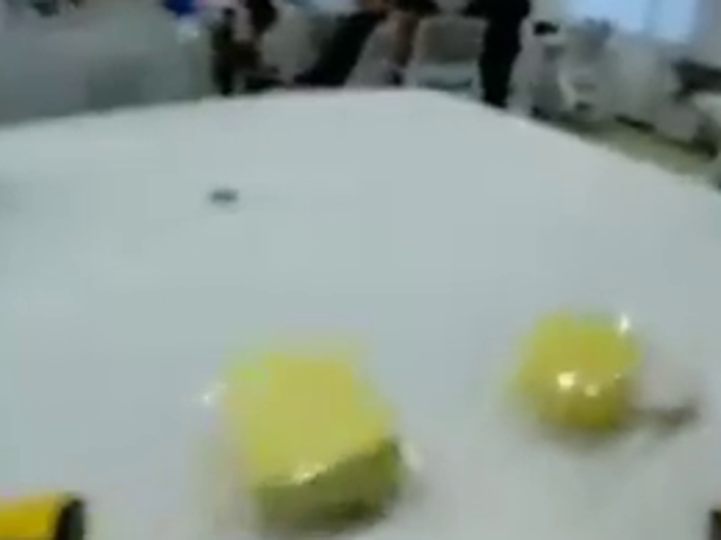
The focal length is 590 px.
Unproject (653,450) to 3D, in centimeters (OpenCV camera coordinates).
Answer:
(17.2, 11.0, 30.3)

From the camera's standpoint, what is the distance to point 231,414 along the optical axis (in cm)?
27.3

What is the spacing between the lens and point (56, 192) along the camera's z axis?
63.6 cm

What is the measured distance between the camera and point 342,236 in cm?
56.2

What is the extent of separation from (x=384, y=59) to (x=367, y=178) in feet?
5.42

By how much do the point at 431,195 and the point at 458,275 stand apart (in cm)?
19.9

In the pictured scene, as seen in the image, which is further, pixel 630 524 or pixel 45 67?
pixel 45 67

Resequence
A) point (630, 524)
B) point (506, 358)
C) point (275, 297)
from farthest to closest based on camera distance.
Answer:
point (275, 297) → point (506, 358) → point (630, 524)

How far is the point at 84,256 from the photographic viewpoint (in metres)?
0.50

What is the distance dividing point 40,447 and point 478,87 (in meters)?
3.25

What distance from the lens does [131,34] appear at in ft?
3.73

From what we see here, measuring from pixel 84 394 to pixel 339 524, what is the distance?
18.1 centimetres

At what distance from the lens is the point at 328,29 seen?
237.2 centimetres

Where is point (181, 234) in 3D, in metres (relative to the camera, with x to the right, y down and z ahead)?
(-0.175, -0.034, 0.549)

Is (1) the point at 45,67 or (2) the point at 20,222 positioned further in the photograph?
(1) the point at 45,67

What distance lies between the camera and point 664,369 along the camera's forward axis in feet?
1.23

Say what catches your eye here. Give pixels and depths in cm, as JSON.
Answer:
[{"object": "square block", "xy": [306, 436], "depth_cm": 26.1}, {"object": "round block", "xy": [580, 372], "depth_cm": 31.8}]

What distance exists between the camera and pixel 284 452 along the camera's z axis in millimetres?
251
